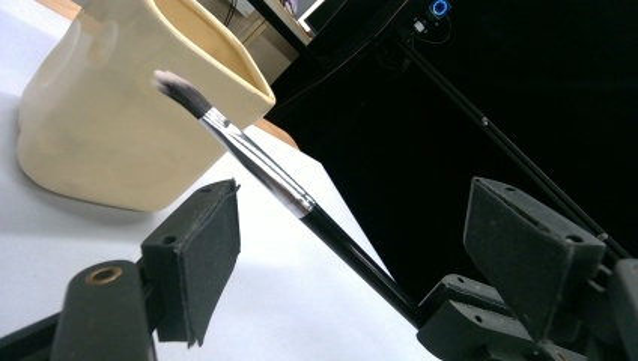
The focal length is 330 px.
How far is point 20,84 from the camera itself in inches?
7.68

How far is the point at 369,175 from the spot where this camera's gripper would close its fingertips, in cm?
134.2

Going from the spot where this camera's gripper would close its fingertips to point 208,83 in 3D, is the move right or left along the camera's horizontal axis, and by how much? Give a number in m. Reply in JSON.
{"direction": "left", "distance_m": 0.061}

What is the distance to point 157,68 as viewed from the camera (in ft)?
0.446

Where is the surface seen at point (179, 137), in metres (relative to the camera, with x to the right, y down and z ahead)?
(-0.072, -0.022, 0.167)

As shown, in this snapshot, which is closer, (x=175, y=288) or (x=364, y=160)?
(x=175, y=288)

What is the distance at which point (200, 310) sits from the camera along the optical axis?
0.074m

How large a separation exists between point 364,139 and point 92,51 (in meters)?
1.391

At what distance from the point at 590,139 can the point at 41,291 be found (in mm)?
1328

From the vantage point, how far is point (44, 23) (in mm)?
254

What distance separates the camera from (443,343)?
12.1 centimetres

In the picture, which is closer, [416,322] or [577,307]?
[577,307]

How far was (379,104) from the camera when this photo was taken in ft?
4.874

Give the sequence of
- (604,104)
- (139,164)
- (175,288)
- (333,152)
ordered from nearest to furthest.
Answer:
1. (175,288)
2. (139,164)
3. (604,104)
4. (333,152)

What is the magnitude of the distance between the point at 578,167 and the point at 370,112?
80.5 centimetres

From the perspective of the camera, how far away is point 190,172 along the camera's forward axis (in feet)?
0.620

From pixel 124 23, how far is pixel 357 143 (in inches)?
55.27

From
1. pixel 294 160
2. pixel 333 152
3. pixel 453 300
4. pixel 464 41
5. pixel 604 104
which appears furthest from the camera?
pixel 333 152

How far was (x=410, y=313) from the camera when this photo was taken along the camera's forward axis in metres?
0.124

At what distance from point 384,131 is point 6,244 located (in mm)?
1391

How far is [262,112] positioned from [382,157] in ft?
4.194

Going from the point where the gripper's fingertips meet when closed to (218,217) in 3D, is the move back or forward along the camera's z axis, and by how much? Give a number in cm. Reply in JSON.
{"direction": "back", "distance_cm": 3.1}

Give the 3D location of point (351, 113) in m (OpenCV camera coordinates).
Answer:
(0.149, -0.319, 1.565)

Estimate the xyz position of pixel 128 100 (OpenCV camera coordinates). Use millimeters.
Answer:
(-83, -35, 140)

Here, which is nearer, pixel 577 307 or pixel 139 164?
pixel 577 307

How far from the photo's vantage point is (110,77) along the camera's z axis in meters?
0.136

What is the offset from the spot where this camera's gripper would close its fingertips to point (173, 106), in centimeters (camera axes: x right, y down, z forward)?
(-7.8, -4.2, 3.8)
